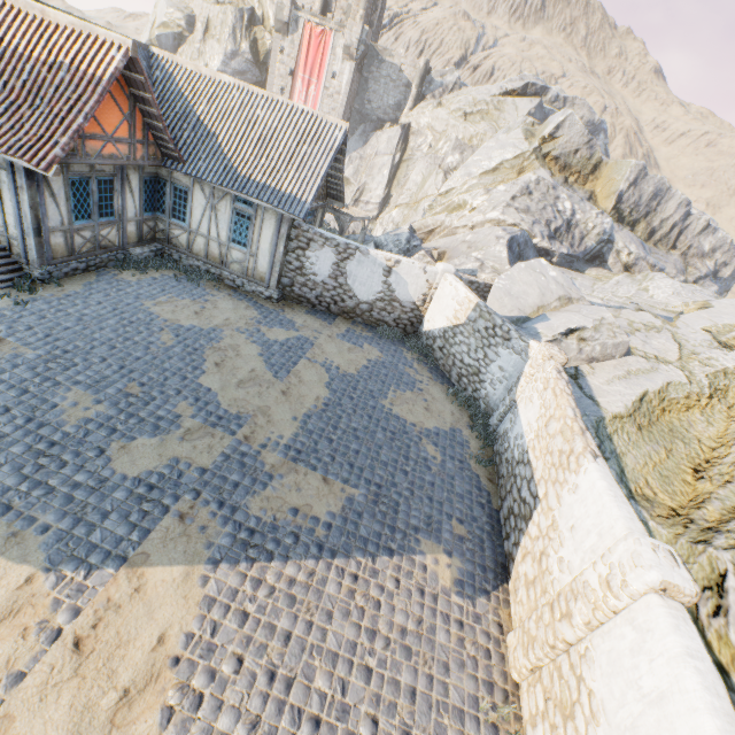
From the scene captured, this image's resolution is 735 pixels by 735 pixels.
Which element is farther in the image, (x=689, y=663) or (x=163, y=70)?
(x=163, y=70)

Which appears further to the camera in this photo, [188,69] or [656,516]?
[188,69]

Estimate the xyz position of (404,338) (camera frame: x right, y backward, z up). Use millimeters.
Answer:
(1538, -15141, 1207)

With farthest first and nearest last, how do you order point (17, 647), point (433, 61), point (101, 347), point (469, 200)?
point (433, 61), point (469, 200), point (101, 347), point (17, 647)

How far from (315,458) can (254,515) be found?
1.95 meters

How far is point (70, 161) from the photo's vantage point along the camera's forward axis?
9500mm

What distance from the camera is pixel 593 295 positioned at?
17.7 meters

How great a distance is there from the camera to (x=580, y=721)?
4.61m

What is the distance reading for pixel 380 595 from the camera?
6.38 meters

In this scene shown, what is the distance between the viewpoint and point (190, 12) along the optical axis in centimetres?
4247

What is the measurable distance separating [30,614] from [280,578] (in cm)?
322

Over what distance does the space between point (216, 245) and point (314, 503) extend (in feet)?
35.4

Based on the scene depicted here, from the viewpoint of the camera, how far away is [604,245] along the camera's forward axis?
2473 cm

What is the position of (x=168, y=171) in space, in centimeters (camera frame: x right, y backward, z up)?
(-704, -1298, 691)

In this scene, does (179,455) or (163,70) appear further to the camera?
(163,70)

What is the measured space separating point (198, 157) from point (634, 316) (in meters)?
18.0

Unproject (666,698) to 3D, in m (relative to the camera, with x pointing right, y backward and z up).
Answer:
(3.08, -3.78, -3.41)

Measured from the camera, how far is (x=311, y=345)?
41.2ft

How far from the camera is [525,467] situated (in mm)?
8609

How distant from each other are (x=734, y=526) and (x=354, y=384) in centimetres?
889

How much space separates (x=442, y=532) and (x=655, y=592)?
404 cm

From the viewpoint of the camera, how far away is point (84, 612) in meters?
4.94

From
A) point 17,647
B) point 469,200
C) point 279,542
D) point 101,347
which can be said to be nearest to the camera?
point 17,647
